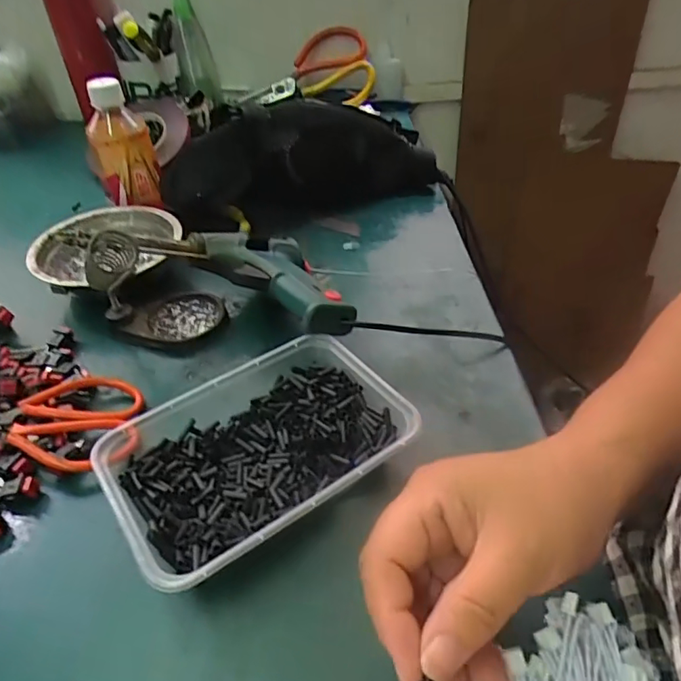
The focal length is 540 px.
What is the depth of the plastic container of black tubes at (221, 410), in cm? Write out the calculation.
Edges: (127, 543), (405, 397)
Real size ≈ 18.5 cm
Apparent size = √((405 - 127)² + (543 - 397)²) = 314 px
Distance from the camera = focal length · real size / apparent size = 540 · 18.5 / 314 = 31.8 cm
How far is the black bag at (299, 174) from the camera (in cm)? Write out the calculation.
Edges: (164, 202), (416, 138)
Real size ≈ 26.4 cm
Apparent size = √((416 - 164)² + (202 - 138)²) = 260 px
Distance from the camera = focal length · real size / apparent size = 540 · 26.4 / 260 = 54.8 cm
